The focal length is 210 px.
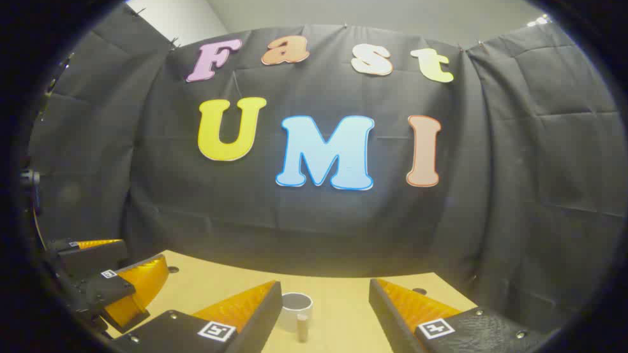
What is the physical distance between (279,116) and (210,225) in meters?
0.585

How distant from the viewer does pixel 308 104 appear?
79.2cm

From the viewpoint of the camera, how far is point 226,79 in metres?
0.842

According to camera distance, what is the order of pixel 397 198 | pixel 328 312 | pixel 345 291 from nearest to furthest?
pixel 328 312 → pixel 345 291 → pixel 397 198

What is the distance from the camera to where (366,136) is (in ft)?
2.457

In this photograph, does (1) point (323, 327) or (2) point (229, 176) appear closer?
(1) point (323, 327)

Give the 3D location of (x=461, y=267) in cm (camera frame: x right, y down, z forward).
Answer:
(65.6, 45.8, 65.1)

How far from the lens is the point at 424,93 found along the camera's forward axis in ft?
2.482

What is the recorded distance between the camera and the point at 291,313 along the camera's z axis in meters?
0.327

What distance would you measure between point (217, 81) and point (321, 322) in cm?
116.8

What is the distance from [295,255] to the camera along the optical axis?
721 millimetres

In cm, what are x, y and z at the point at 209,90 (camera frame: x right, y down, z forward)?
(-52.2, -49.0, 83.8)

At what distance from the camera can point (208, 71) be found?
2.757ft

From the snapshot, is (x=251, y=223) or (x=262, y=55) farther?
(x=262, y=55)

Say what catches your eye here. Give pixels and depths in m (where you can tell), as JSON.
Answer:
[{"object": "table", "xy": [352, 347]}, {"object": "small brown cylinder", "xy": [303, 327], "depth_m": 0.285}]

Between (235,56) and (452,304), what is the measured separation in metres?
1.517

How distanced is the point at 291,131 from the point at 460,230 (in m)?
0.843

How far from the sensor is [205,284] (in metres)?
0.494
